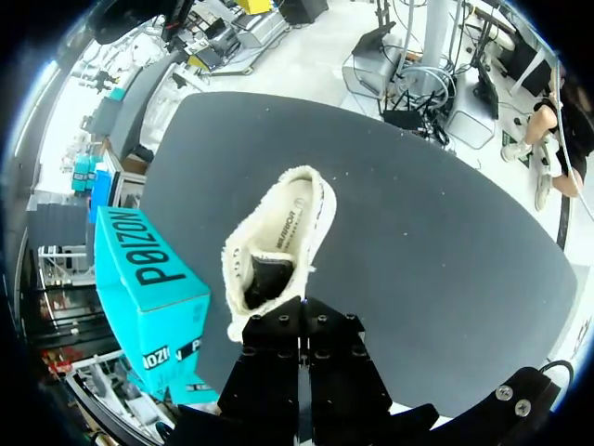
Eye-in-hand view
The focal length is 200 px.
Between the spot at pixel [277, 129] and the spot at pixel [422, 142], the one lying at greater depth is the spot at pixel [277, 129].
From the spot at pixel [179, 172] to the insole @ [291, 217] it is 32 centimeters.
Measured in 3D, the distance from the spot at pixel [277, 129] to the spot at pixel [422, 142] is 22 centimeters.
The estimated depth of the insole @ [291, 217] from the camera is 25 centimeters.
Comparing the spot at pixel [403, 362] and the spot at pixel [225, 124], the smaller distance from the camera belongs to the spot at pixel [403, 362].
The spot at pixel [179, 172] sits 37 centimeters from the camera.
